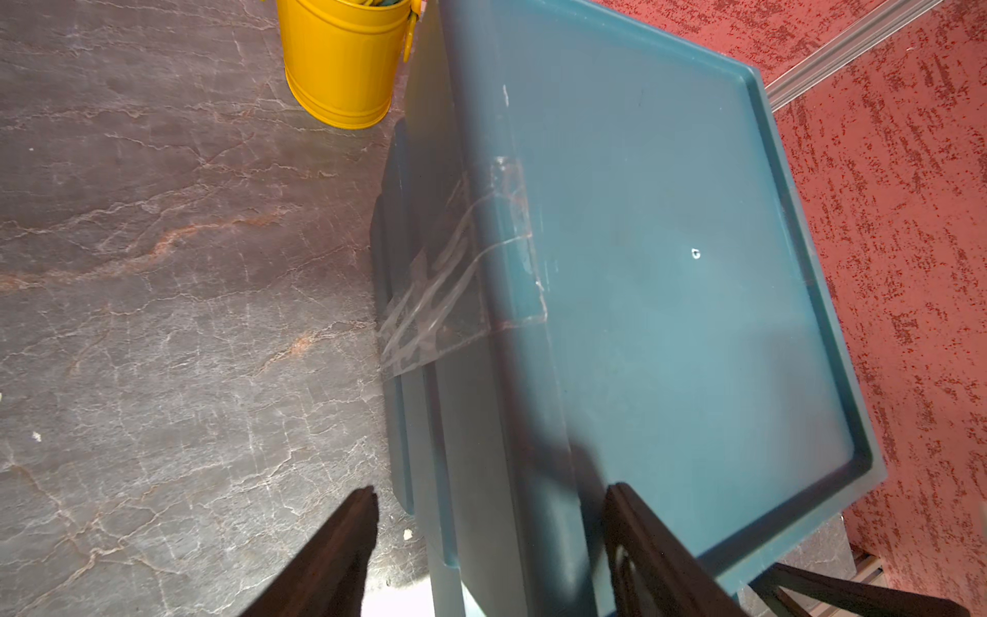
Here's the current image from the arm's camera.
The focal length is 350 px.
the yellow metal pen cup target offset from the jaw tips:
left 104mm, up 135mm and forward 233mm
